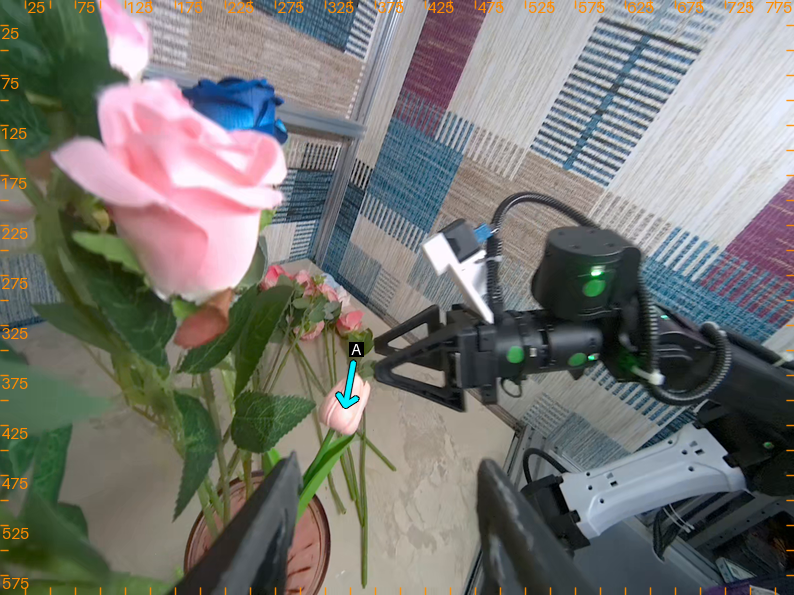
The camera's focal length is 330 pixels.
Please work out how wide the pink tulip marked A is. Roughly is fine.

3 cm

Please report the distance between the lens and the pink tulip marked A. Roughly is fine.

25 cm

